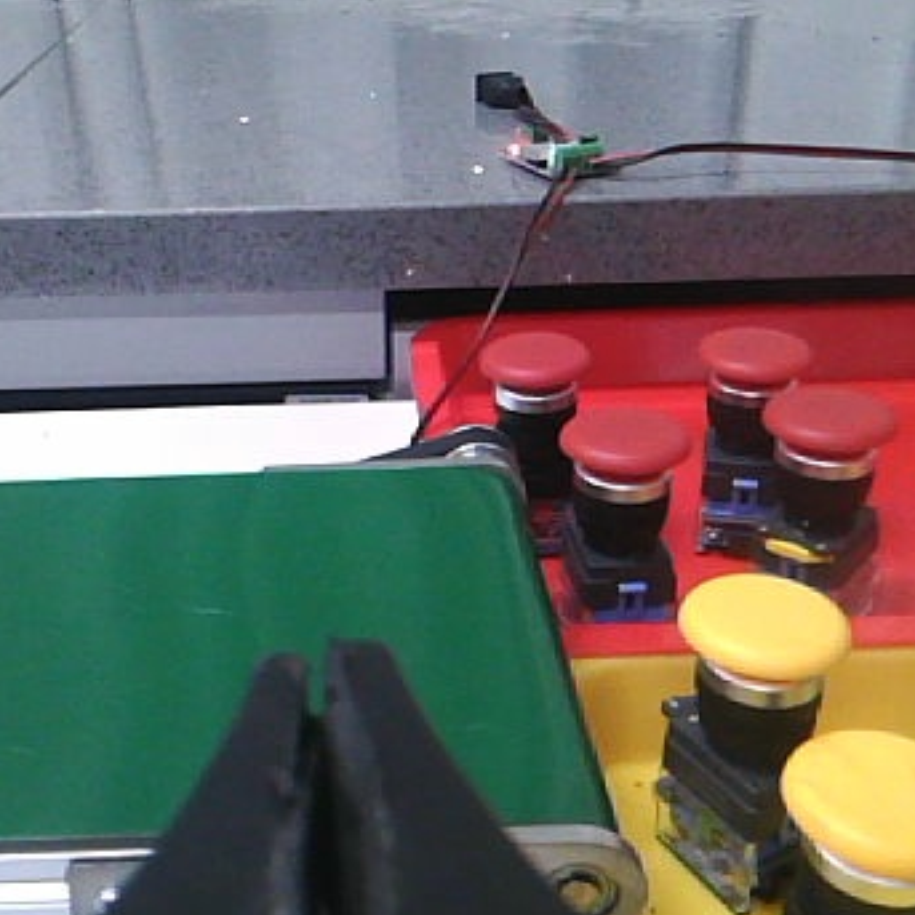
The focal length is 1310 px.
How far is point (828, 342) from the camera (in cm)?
58.8
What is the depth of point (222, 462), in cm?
55.7
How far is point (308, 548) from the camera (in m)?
0.361
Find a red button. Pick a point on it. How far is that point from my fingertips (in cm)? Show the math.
Where the fingertips would meet: pixel (342, 753), depth: about 11.7 cm
Red button: pixel (628, 444), depth: about 38.9 cm
Forward = object depth - fingertip depth = 38.9 - 11.7 = 27.2 cm
Right of the fingertips: about 9.1 cm
Down from the fingertips: about -1.7 cm
Distance = sqrt(forward^2 + right^2 + down^2) = sqrt(27.2^2 + 9.1^2 + (-1.7)^2) = 28.7 cm
